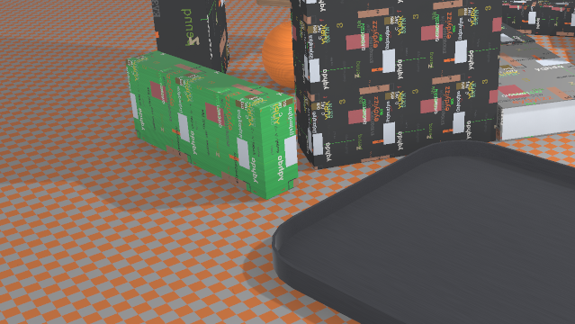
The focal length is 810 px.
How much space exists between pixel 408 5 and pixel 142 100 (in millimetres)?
279

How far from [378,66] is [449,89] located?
3.02 inches

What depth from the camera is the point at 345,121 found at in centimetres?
72.8

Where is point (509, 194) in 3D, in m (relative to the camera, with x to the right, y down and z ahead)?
(0.187, 0.028, 0.669)

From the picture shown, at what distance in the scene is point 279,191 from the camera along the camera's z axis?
0.70 meters

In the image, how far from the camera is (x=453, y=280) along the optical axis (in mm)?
561

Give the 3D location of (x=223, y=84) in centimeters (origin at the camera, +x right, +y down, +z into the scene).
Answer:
(-5.7, -6.9, 71.7)

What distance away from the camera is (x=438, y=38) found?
0.72 metres

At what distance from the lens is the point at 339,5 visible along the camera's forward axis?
2.240ft

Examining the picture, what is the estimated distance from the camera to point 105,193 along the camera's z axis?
2.379 ft

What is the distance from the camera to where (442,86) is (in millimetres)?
738

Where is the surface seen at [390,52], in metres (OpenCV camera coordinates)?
(0.092, -0.097, 0.712)

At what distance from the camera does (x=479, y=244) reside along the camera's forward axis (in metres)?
0.60

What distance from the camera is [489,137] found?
2.536 ft
